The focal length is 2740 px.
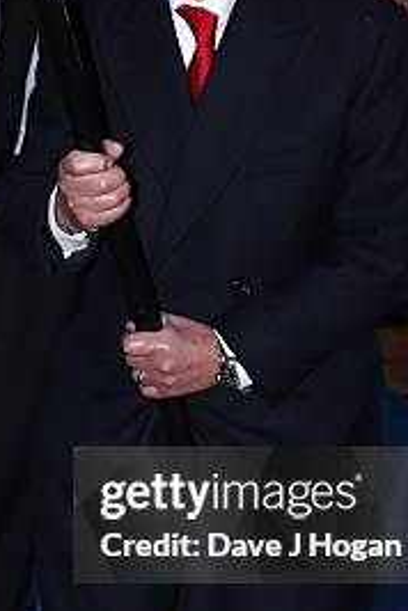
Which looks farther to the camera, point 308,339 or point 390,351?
point 390,351

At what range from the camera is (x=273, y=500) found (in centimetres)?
335

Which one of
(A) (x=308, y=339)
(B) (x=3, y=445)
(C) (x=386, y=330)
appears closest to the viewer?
(A) (x=308, y=339)

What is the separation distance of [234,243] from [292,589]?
42 centimetres

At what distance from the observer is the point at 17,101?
437 centimetres

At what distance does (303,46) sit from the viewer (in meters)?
3.33

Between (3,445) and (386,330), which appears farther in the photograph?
(386,330)

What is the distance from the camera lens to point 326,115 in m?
3.31

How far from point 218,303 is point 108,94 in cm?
29

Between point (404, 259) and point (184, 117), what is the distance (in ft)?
1.05

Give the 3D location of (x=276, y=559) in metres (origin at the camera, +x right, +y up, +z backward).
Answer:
(0.09, -0.31, -3.32)

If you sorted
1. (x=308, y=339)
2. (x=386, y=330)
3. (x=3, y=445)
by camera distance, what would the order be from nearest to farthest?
1. (x=308, y=339)
2. (x=3, y=445)
3. (x=386, y=330)

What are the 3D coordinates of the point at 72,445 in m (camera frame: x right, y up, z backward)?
(-0.16, -0.17, -3.40)

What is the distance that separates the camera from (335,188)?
3362 mm

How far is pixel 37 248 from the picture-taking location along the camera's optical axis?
339 cm

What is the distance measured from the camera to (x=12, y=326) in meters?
4.47

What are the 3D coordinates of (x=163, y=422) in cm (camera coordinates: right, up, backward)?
(-5, -14, -335)

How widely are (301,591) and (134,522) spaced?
23cm

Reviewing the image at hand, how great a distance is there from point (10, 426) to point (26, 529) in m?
0.19

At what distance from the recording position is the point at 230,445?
132 inches

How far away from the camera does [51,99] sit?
348 centimetres

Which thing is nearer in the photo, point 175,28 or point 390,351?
point 175,28

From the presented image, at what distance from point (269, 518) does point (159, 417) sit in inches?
7.2
